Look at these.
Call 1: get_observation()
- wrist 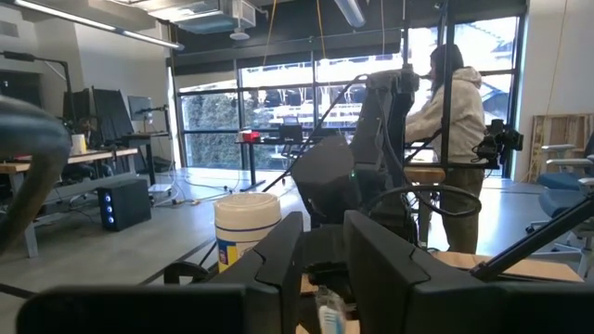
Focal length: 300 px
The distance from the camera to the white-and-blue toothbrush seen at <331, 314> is 0.28 m.
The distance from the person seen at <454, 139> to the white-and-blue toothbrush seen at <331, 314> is 1.83 m.
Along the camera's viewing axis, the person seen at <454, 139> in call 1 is 1.82 m out.
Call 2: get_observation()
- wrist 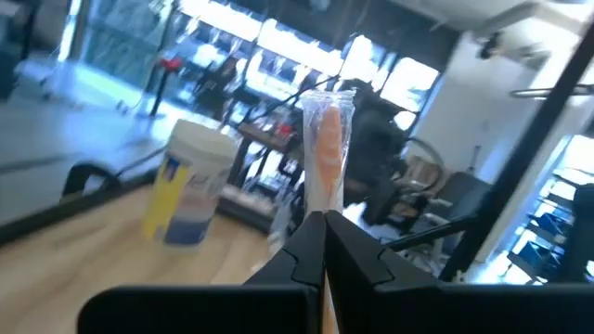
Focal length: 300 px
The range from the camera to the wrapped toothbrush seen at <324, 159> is 0.13 m.
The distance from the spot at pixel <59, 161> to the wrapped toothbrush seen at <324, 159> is 2.78 m.
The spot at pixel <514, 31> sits 3.85 m from the camera.
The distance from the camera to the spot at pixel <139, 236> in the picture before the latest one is 3.07 m.
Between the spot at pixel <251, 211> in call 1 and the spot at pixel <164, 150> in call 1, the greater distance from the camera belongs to the spot at pixel <164, 150> in call 1.
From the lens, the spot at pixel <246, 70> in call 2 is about 4.38 m away.
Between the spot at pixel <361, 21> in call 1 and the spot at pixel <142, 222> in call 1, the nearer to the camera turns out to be the spot at pixel <142, 222> in call 1.
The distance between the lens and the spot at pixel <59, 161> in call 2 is 2.24 m.
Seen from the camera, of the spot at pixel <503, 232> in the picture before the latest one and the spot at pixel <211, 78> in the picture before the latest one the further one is the spot at pixel <211, 78> in the picture before the latest one.
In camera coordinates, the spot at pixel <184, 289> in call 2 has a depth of 0.04 m.
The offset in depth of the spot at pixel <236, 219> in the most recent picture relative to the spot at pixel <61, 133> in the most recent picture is -1.99 m.
